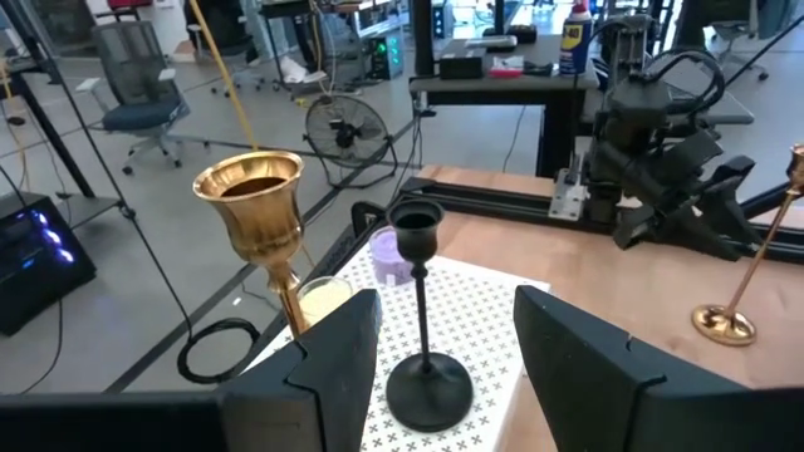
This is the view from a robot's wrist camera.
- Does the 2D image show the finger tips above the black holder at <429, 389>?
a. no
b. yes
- b
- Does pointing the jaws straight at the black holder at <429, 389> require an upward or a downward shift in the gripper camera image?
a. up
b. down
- b
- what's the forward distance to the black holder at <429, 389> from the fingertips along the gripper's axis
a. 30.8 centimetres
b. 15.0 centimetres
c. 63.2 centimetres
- b
